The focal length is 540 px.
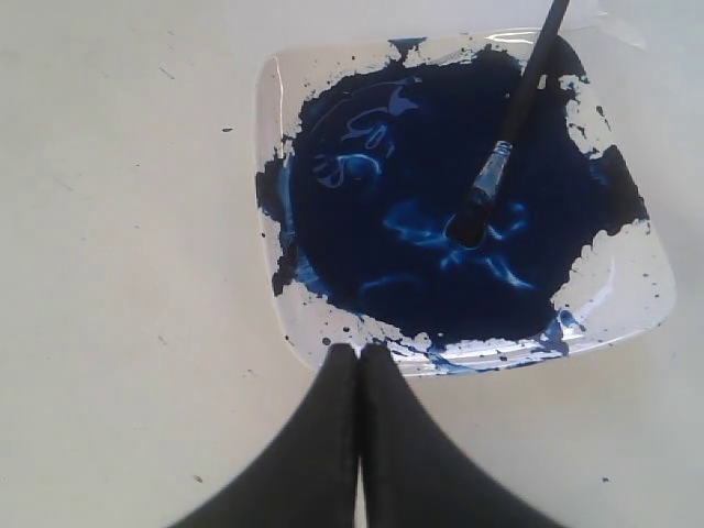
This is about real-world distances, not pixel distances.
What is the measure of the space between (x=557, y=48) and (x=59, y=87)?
1.158 ft

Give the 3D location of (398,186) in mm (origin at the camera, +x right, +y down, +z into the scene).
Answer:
(31, -35, 357)

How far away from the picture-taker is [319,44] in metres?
0.418

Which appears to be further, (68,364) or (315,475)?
(68,364)

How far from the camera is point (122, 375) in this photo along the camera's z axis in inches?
11.75

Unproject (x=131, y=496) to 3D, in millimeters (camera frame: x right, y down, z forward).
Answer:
(-109, 128, 272)

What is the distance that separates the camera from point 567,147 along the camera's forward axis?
37.6 cm

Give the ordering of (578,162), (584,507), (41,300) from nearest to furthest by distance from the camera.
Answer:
(584,507) → (41,300) → (578,162)

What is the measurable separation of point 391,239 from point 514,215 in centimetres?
8.3

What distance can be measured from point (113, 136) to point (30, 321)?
0.132m

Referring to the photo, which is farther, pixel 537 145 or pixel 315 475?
pixel 537 145

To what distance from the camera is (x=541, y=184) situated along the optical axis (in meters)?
0.364

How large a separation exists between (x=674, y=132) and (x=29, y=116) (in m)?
0.454

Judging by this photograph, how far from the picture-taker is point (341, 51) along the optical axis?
1.278 feet

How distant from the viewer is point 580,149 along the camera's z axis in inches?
14.75

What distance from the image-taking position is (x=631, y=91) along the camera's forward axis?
41.3 cm

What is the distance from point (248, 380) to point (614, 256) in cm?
23.4

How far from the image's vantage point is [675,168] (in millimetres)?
383

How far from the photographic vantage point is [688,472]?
0.964 ft

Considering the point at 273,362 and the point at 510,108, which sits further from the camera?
the point at 510,108

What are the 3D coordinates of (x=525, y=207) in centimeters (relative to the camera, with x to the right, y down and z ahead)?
(11.4, -2.1, 35.6)

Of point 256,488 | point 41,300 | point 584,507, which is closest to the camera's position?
point 256,488

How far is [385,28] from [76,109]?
0.773 feet
